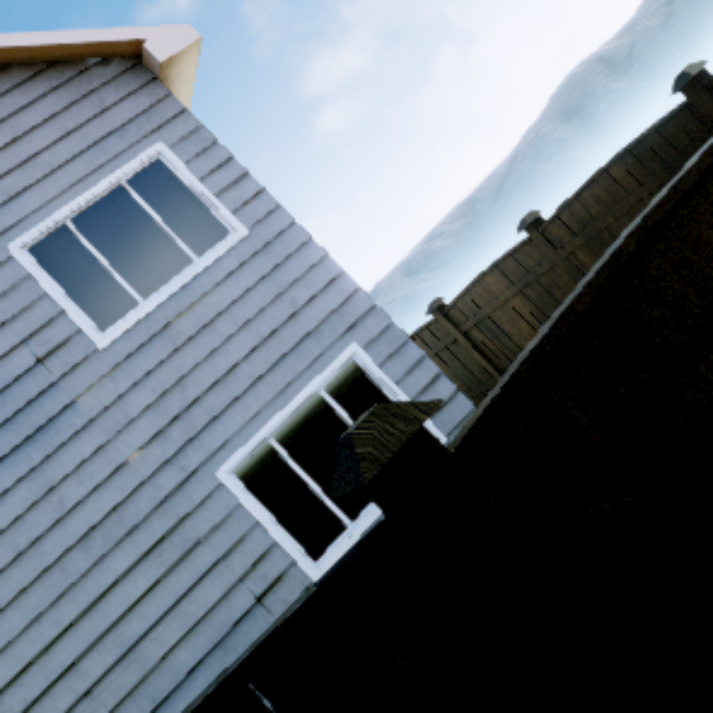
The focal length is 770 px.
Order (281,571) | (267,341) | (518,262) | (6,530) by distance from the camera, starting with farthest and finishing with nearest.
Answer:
(518,262) > (267,341) > (281,571) > (6,530)

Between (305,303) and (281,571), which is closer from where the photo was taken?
(281,571)

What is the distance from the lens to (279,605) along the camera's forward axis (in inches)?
280

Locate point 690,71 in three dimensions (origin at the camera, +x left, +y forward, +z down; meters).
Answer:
(-3.13, 7.49, -2.71)

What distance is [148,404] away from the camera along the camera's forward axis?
7269 mm

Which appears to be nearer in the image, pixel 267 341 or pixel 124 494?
pixel 124 494

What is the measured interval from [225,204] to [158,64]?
1.71 m

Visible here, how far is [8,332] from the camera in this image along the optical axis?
7058 mm

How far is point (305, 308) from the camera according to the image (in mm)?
8063

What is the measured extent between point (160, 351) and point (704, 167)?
5.60 metres

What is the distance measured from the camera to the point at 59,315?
7.26 m

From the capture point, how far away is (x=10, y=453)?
266 inches

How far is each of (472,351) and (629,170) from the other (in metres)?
4.99

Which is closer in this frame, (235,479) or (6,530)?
(6,530)

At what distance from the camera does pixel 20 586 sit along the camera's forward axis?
6.48 meters

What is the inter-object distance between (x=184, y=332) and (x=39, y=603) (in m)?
2.77

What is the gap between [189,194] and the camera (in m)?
8.09

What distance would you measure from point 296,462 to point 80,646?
251 cm

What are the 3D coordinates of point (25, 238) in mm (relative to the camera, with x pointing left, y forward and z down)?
(3268, 7356, -1178)

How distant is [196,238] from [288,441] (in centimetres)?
233

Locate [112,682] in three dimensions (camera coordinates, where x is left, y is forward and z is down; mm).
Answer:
(2074, 6499, 2750)

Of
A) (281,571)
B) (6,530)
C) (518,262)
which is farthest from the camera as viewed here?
(518,262)

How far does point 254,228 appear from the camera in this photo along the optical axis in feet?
26.7
